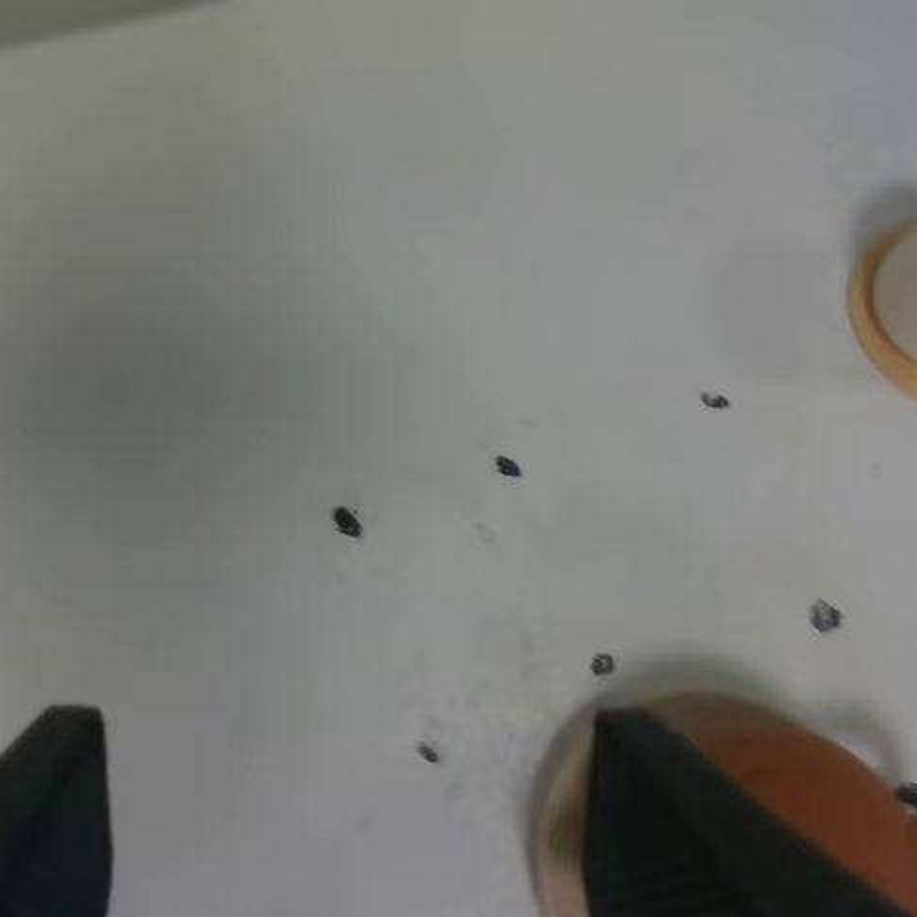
tool tip to the brown teapot at [833, 803] = 9.8 inches
